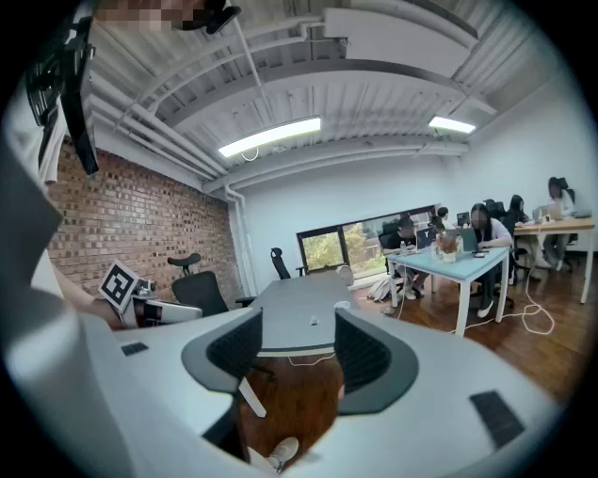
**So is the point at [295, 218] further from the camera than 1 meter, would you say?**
yes

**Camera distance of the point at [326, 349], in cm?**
50.1 centimeters, roughly.

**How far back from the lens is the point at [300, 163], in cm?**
Its depth is about 212.5 centimeters.

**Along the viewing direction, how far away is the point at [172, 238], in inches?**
Maybe 56.9 inches.

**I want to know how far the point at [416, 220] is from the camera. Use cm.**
The camera is 269.9 centimeters from the point at [416, 220].

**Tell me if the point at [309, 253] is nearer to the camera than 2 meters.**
no

